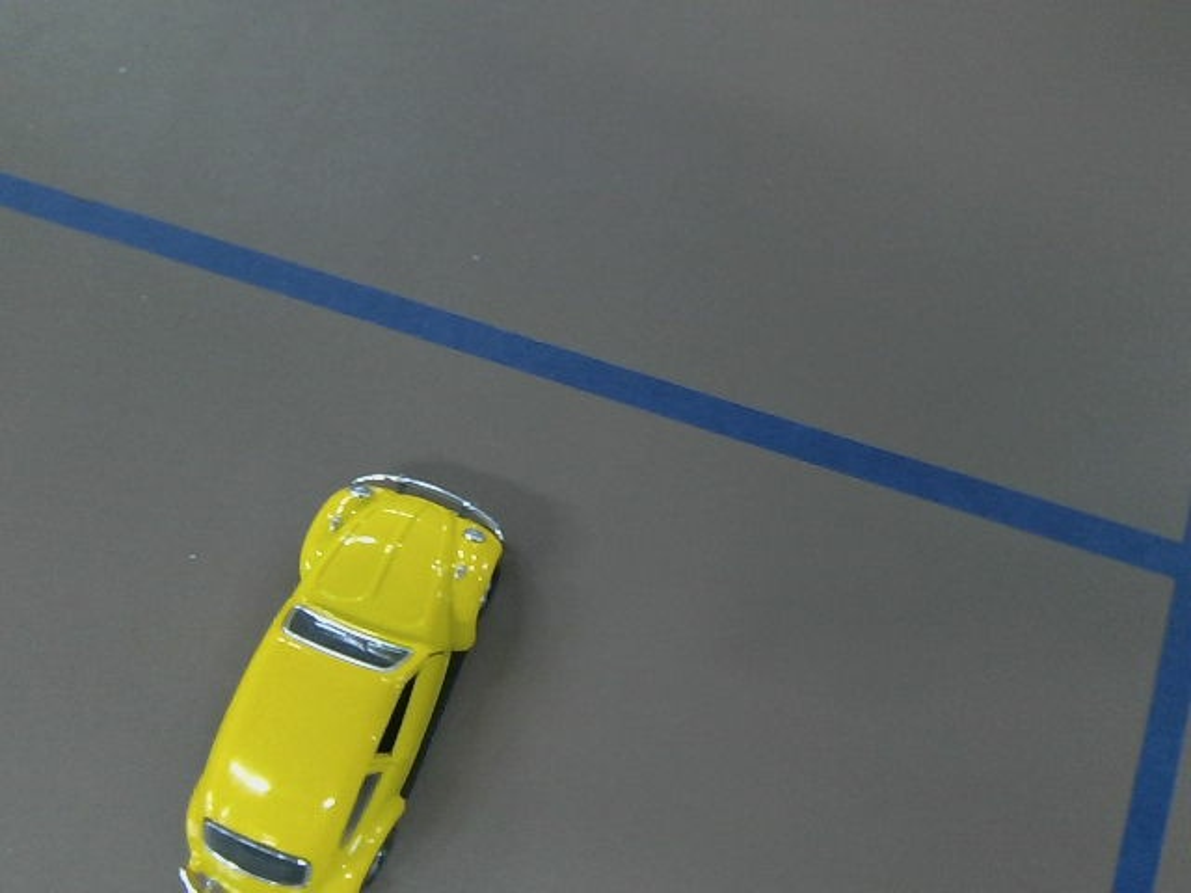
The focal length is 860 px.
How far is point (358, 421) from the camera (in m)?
0.242
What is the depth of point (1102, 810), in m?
0.222
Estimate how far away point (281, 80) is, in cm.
26.0
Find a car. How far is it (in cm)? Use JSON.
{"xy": [328, 720], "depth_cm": 19.2}
